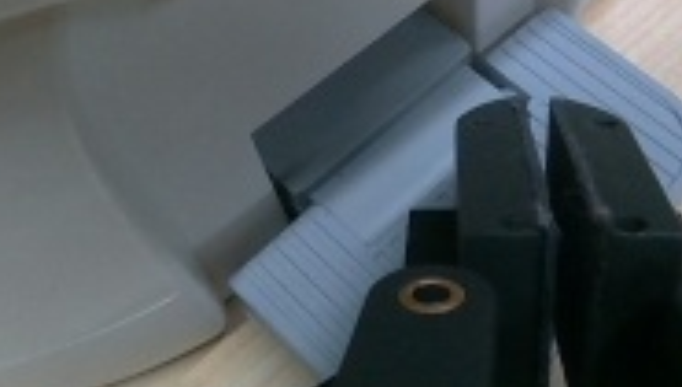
When you look at this picture and think about how far things are from the camera, which would you say is nearer, the spot at pixel 646,351 or the spot at pixel 267,152?
Answer:
The spot at pixel 646,351
distance from camera to the spot at pixel 503,267? No need to be exact.
Answer:
7 centimetres
Work out how far the spot at pixel 650,127 is from the camera's viewpoint. No need to be exact.
Answer:
12 centimetres
What distance is the spot at pixel 278,156 from the camera at? No need to be exact.
Answer:
12 centimetres
Tell me the distance from the camera to the spot at pixel 237,16. No need to be exact.
Answer:
8 centimetres
